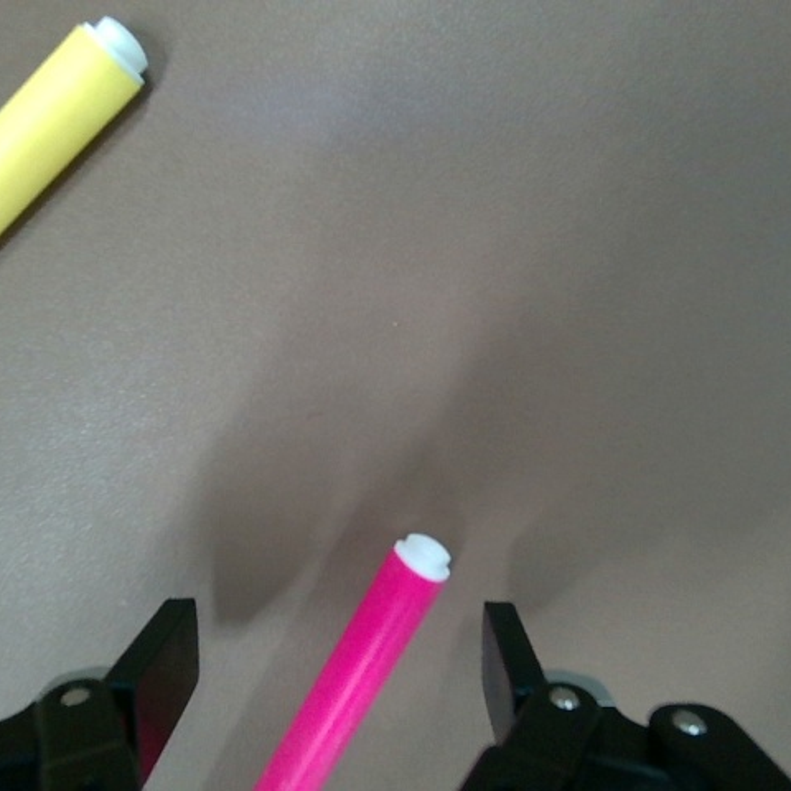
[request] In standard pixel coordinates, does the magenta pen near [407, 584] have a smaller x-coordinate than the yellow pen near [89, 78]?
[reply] no
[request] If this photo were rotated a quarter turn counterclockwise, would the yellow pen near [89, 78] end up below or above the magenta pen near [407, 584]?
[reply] below
